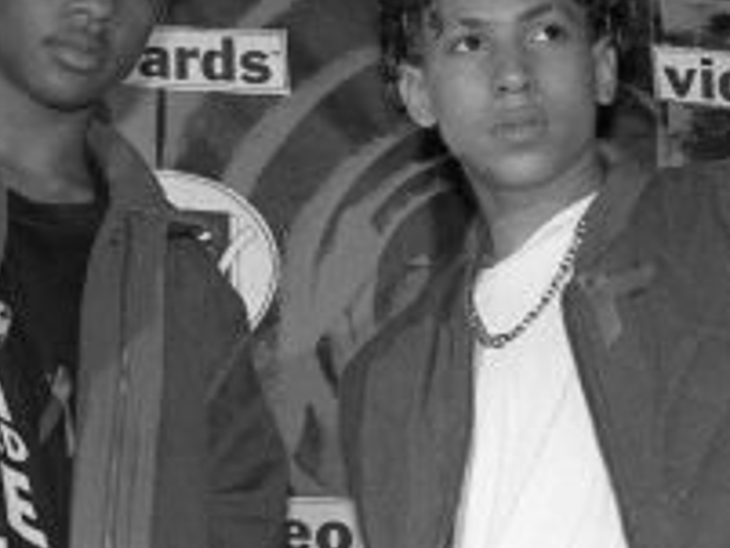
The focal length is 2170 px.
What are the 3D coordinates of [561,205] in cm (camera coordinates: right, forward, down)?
(19, 216, -7)

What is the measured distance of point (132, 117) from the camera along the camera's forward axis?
2759 millimetres

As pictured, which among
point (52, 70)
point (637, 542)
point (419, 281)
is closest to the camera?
point (637, 542)

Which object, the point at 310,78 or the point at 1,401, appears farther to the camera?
the point at 310,78

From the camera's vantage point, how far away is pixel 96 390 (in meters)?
2.03

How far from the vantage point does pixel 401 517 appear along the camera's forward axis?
2066mm

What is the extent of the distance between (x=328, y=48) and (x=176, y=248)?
0.65 metres

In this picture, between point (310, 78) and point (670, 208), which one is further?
point (310, 78)

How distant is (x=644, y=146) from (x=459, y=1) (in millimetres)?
675

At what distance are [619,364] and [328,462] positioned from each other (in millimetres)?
840

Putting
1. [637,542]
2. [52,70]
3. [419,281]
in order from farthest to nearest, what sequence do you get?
1. [419,281]
2. [52,70]
3. [637,542]

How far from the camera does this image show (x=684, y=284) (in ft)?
6.37

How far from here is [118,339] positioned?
2061 millimetres

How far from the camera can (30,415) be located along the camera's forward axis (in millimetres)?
2027

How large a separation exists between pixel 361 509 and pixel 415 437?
4.5 inches

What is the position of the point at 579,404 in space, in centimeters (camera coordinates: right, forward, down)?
(19, 199, 12)

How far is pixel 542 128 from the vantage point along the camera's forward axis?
2103 millimetres

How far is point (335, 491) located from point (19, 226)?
2.27 ft

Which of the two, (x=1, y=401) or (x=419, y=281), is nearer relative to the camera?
(x=1, y=401)

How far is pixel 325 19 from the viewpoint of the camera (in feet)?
9.17

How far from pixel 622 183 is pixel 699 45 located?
82 centimetres

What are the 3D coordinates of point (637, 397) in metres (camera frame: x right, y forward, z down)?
(0.23, 1.89, 0.11)

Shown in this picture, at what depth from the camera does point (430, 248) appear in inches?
108
